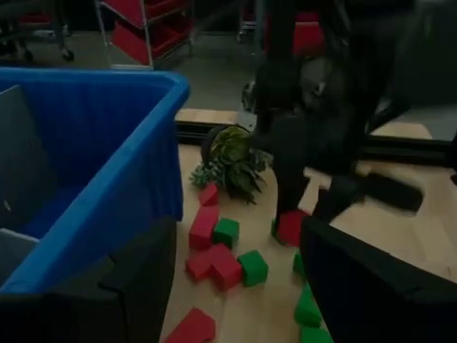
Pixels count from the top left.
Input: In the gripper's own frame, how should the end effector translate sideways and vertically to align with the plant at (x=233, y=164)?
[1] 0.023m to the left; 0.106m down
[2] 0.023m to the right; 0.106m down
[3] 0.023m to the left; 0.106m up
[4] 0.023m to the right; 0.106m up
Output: 2
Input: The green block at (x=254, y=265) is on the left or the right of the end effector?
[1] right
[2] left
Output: 1
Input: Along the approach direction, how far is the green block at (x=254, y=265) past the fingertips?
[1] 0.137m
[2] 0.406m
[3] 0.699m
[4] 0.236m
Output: 4
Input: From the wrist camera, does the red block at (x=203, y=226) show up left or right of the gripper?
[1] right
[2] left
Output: 2
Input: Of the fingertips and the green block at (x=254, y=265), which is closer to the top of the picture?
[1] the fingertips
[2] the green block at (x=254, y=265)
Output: 1
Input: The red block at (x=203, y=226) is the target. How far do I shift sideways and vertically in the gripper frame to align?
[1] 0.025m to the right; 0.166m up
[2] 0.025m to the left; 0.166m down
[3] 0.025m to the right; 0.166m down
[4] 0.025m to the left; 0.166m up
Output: 2
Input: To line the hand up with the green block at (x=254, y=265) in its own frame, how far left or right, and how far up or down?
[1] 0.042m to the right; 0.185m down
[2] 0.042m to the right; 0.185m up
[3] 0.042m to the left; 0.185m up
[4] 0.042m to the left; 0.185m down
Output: 1
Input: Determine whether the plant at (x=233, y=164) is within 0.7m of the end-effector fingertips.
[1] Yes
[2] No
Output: 1
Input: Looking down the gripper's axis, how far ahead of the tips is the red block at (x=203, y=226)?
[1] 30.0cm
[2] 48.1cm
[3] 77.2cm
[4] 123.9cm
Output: 1
